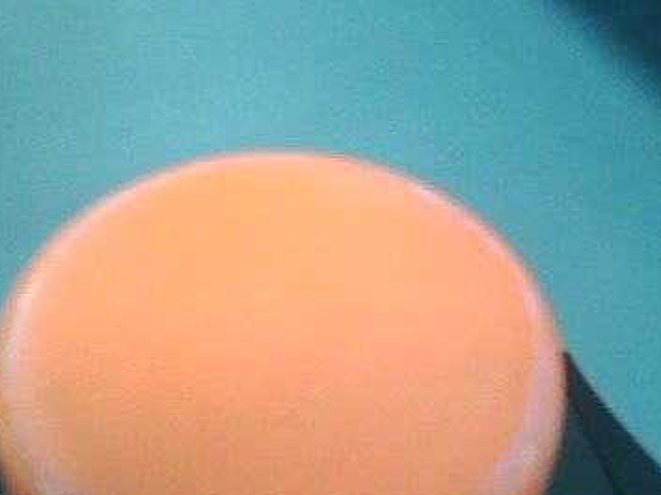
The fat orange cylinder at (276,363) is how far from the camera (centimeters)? 8.0 cm
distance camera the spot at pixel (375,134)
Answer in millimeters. 1734 mm
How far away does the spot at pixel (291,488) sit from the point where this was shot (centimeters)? 7.2 cm
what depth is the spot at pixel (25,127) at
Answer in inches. 63.0 in
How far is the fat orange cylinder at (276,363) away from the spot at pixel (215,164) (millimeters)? 28 mm
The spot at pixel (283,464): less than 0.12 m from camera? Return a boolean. True
